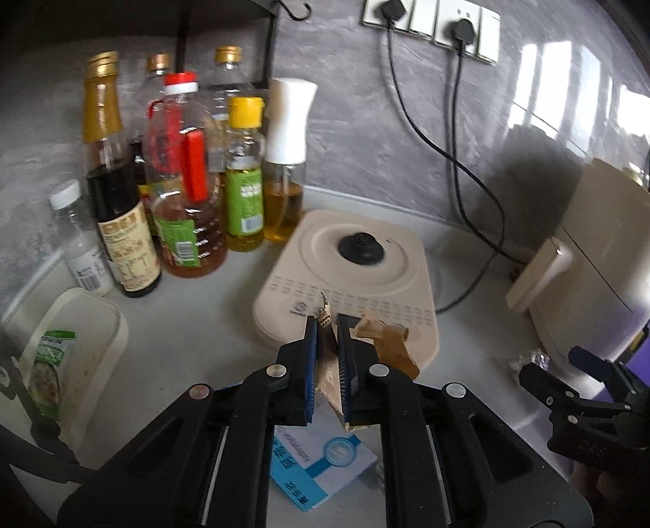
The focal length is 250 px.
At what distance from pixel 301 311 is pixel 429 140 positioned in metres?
0.256

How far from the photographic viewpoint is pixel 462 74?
216mm

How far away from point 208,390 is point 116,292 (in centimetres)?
25.5

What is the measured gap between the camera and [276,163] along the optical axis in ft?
0.895

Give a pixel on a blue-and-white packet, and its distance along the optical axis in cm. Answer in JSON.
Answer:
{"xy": [317, 463], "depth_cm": 12.0}

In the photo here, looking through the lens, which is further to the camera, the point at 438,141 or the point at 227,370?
the point at 438,141

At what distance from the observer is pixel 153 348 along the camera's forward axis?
7.15 inches

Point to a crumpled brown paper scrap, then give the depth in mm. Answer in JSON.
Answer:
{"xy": [390, 345], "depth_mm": 152}

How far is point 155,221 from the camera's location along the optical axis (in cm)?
21.5

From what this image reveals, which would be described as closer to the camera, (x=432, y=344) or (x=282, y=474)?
(x=282, y=474)

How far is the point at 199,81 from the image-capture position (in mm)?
271

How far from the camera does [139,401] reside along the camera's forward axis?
0.457 feet

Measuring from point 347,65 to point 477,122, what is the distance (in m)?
0.186

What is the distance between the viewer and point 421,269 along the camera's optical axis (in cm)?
28.3

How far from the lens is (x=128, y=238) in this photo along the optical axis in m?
0.181

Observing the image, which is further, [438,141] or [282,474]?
[438,141]

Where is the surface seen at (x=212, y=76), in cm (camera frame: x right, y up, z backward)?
(-16.5, 27.2, -26.6)

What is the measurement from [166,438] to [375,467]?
0.518ft

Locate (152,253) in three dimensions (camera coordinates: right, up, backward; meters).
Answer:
(-0.184, 0.008, -0.223)
